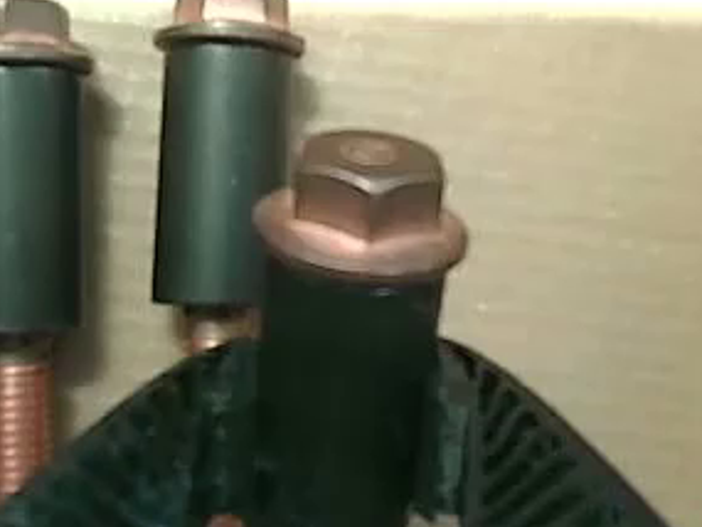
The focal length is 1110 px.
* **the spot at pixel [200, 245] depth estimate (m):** 0.15
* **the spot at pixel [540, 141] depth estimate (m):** 0.17
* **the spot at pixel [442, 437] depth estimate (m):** 0.11
